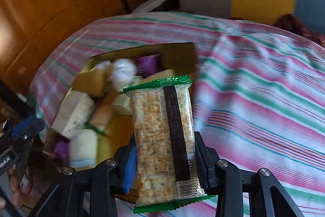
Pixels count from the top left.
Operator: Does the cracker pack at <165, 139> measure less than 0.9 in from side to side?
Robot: no
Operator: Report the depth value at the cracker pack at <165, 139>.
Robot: 4.1 in
